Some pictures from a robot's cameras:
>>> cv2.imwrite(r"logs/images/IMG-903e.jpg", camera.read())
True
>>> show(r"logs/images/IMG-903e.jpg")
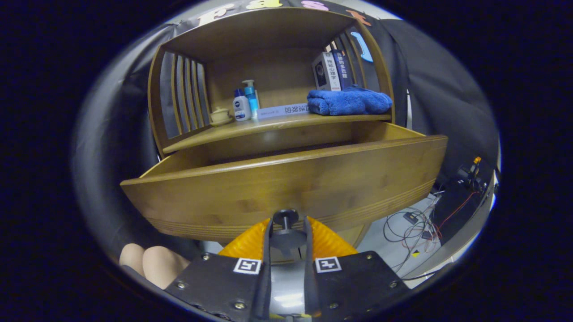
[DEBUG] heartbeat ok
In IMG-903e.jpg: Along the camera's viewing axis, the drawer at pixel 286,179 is 14 cm out.
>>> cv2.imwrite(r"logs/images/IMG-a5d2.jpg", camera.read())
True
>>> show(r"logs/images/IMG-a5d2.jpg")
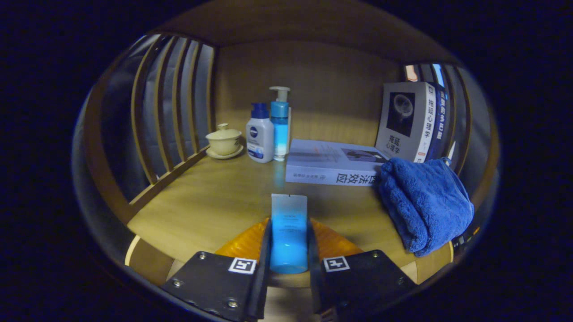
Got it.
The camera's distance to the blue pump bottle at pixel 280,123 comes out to 29 cm.
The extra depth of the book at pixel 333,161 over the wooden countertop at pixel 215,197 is 6 cm.
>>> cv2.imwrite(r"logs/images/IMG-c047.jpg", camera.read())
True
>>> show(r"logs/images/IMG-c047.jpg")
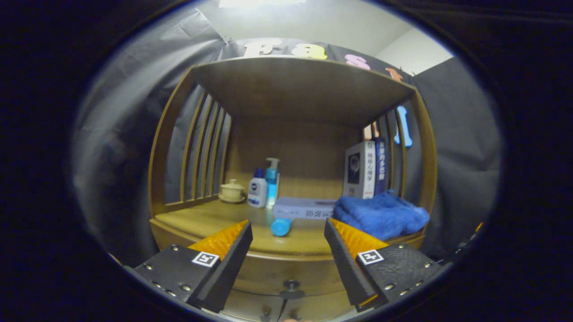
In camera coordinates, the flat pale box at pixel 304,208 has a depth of 36 cm.
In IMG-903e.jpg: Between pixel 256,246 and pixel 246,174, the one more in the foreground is pixel 256,246.
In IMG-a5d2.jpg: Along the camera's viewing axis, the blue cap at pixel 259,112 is 26 cm out.
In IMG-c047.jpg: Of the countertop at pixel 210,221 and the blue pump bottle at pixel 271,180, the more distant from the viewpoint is the blue pump bottle.
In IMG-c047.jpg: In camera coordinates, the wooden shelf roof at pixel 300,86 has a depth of 34 cm.
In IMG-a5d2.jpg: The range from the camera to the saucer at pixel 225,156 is 30 cm.
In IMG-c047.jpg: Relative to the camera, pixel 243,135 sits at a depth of 56 cm.
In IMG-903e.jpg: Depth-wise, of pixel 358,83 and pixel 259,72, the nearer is pixel 358,83.
